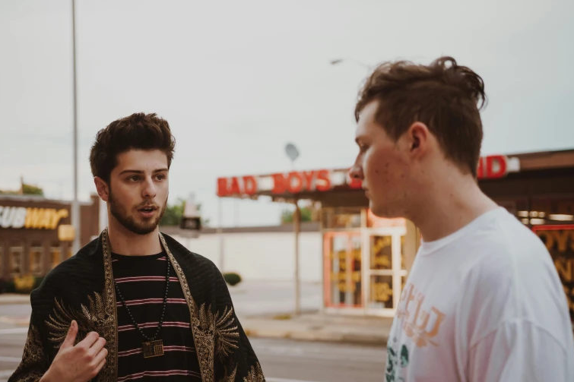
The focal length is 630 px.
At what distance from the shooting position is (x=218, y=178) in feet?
62.5

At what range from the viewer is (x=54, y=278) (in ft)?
8.45

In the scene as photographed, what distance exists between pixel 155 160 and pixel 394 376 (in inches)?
58.4

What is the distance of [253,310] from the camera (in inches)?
898

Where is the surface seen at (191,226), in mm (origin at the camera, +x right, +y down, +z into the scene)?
(-4088, 1537, 26912)

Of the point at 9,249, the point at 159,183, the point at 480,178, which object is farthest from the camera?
the point at 9,249

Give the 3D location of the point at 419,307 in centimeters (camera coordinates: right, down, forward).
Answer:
(34, 30, 161)

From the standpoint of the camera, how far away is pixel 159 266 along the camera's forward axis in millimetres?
2715

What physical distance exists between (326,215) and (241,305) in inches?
274

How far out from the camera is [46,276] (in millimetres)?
2607

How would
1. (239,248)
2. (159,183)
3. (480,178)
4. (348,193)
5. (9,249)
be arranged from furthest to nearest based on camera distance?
(239,248) > (9,249) > (348,193) > (480,178) > (159,183)

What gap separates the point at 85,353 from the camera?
2263 millimetres

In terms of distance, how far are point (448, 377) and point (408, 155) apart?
565mm

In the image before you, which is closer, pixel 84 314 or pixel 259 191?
pixel 84 314

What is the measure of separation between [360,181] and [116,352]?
1328 mm

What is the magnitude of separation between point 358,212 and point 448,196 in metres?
18.5

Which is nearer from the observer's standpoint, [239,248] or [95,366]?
[95,366]

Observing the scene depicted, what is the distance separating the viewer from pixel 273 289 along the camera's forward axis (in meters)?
39.8

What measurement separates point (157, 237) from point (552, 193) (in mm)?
16246

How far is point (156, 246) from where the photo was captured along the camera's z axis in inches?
109

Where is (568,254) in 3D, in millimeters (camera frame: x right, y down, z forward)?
(7496, 1702, 16732)

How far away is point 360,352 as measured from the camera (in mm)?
13179

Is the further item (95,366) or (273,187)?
(273,187)
